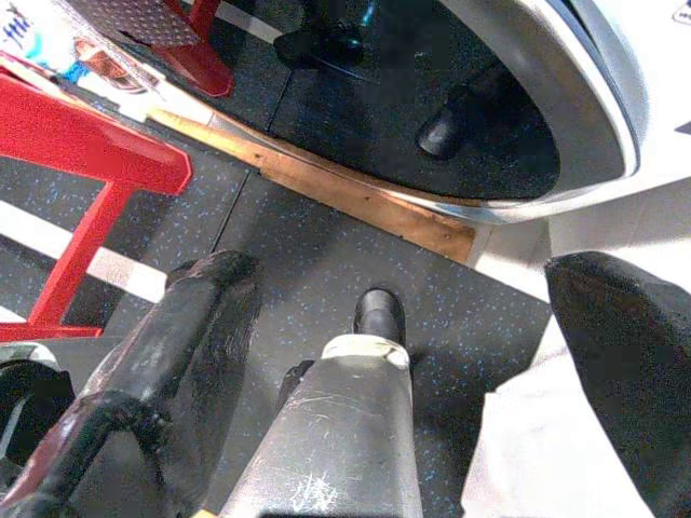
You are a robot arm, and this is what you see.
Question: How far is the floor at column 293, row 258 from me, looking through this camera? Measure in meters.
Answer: 0.640 m

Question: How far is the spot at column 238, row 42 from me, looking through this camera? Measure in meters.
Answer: 0.609 m

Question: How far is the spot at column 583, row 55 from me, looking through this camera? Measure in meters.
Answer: 0.159 m

